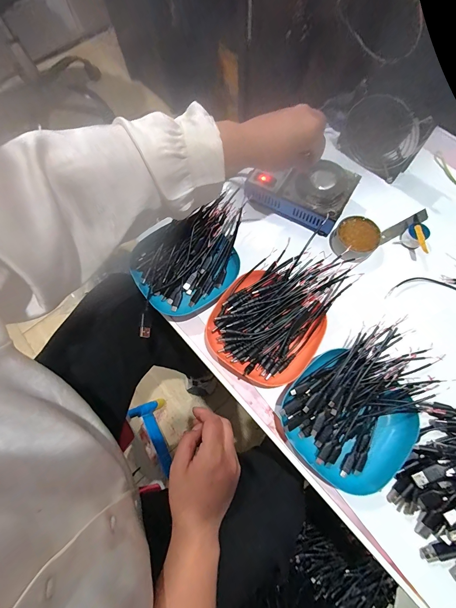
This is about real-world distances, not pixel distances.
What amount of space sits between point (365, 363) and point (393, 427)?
82mm

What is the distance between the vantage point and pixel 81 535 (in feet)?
0.758

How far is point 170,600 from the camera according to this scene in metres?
0.288

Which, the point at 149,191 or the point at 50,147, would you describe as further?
the point at 149,191

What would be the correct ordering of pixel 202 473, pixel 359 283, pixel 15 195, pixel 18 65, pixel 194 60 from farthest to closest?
pixel 18 65 → pixel 194 60 → pixel 359 283 → pixel 202 473 → pixel 15 195

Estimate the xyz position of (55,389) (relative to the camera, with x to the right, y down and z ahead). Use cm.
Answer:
(-17.4, 8.6, 29.6)

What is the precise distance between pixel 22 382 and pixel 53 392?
37 mm

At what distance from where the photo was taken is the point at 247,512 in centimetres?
33.7

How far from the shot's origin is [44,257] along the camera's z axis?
0.268 meters

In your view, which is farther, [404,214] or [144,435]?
[144,435]

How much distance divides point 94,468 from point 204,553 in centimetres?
14.7

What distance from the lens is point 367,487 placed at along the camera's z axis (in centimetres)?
32.1

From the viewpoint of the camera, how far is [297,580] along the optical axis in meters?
0.583

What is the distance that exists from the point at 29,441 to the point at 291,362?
0.283m

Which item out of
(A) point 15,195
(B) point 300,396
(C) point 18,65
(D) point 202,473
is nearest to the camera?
(A) point 15,195

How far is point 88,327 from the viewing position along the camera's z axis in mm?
456

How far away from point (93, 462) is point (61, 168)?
0.899 feet

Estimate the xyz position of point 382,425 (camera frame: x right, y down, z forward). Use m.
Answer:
(0.187, 0.147, 0.355)

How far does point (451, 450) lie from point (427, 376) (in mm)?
85

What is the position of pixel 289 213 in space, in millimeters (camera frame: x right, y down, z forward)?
(95, -139, 454)

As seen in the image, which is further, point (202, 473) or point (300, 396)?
point (300, 396)

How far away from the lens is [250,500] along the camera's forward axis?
1.121 feet

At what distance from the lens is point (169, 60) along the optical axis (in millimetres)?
1012
